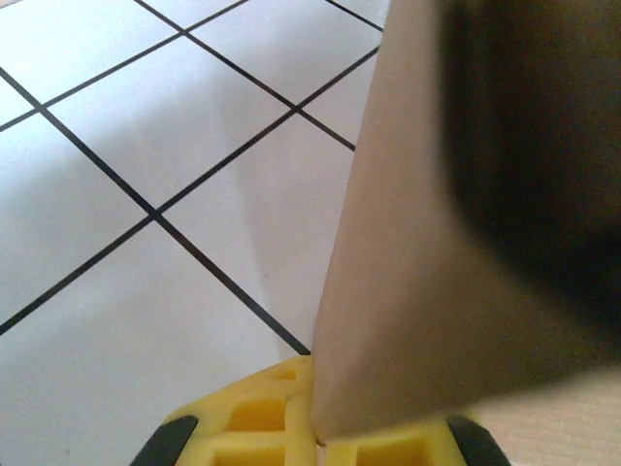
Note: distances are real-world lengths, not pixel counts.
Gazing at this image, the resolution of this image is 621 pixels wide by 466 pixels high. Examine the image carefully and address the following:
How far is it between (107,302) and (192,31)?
0.611 ft

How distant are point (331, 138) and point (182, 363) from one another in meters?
0.136

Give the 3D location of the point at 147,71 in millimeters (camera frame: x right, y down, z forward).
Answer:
(-97, -98, 229)

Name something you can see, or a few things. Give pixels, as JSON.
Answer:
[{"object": "upright cardboard panel", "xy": [427, 291]}]

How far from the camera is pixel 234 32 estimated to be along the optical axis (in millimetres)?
253

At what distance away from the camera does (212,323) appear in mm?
158

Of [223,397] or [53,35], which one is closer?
[223,397]

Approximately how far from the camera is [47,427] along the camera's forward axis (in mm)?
136

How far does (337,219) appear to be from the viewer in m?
0.187

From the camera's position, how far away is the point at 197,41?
0.246 metres

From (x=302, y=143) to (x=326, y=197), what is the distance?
1.47 inches

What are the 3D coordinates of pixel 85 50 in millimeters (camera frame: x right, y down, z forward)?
(-138, -114, 235)

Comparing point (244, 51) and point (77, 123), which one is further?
point (244, 51)

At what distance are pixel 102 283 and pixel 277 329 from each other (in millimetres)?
77

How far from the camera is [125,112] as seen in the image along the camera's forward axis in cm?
21.2

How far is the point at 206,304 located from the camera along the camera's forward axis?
162 mm

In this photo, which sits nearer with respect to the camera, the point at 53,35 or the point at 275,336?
the point at 275,336

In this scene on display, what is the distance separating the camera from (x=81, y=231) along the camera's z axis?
0.175 metres
